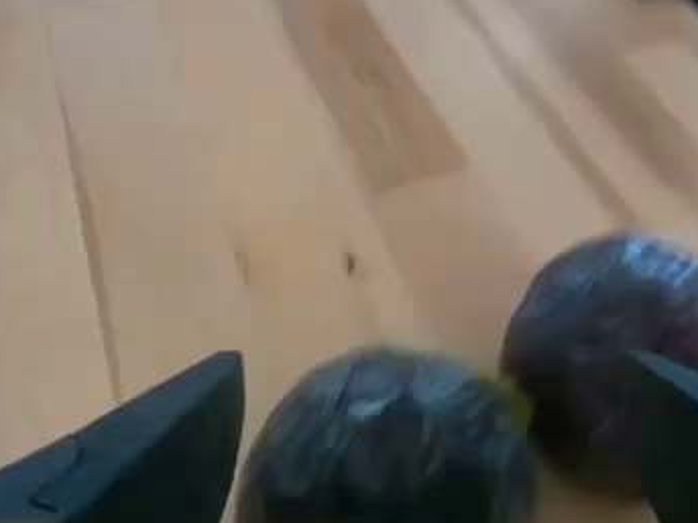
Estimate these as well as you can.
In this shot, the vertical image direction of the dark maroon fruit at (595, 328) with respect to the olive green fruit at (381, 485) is up.
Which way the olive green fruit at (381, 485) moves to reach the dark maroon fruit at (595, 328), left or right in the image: right.
